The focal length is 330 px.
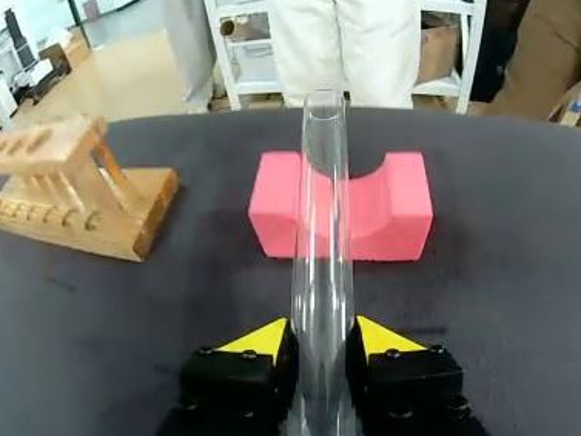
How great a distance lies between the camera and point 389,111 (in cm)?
24.7

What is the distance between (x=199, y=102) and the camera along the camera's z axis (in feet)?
5.328

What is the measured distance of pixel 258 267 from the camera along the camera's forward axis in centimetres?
17.7

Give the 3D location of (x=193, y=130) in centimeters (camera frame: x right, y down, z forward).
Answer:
(-8.6, -7.5, 26.8)

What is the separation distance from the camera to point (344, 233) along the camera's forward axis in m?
0.121

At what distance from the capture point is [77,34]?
2866 millimetres

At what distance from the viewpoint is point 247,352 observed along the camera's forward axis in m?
0.085

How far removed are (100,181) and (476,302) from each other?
21.4cm

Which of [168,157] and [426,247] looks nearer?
[426,247]

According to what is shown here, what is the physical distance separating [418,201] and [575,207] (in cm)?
14.0

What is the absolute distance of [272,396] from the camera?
7.2 cm

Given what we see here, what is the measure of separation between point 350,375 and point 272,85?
60.22 inches

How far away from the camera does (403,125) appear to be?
9.23 inches

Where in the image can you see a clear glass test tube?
(321, 199)

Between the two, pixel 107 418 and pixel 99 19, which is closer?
pixel 107 418

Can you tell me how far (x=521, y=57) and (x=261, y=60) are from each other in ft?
3.752

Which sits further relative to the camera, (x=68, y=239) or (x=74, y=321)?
(x=68, y=239)

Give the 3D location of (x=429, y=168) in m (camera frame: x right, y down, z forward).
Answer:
(0.093, -0.033, 0.203)
